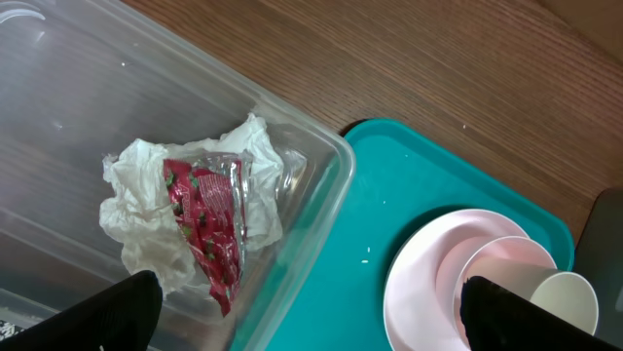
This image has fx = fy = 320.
How far should the hand move laterally to line up with the white cup @ 559,291?
A) right: 20 cm
B) left: 20 cm
A
Along the viewing direction, how far away is the white cup @ 559,291?
A) 14 cm
B) 48 cm
C) 26 cm
C
